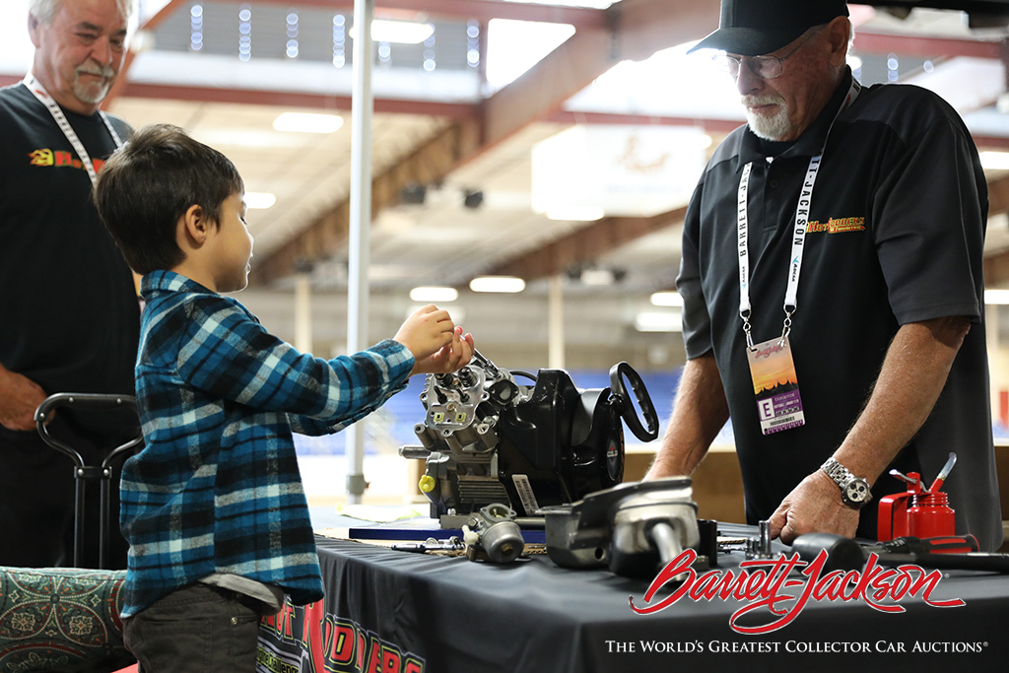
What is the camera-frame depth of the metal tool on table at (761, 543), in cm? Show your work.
Edges: (760, 520), (760, 559)
Real size across the view ≈ 4.9 cm
Size in pixels = 559 − 520 = 39 px
Focal length ≈ 990 px
Depth = focal length × real size ÷ size in pixels = 990 × 4.9 ÷ 39 = 124.4 cm
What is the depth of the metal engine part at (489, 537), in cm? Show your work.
Edges: (463, 539), (524, 539)
Real size across the view ≈ 8.3 cm
Size in pixels = 524 − 463 = 61 px
Depth = focal length × real size ÷ size in pixels = 990 × 8.3 ÷ 61 = 134.7 cm
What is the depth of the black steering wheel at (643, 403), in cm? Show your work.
Edges: (618, 363), (651, 441)
Real size across the view ≈ 13.3 cm
Size in pixels = √((651 − 618)² + (441 − 363)²) = 85 px
Depth = focal length × real size ÷ size in pixels = 990 × 13.3 ÷ 85 = 154.9 cm
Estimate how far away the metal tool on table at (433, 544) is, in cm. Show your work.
Edges: (391, 545), (465, 545)
Real size across the view ≈ 11.6 cm
Size in pixels = 465 − 391 = 74 px
Depth = focal length × real size ÷ size in pixels = 990 × 11.6 ÷ 74 = 155.2 cm
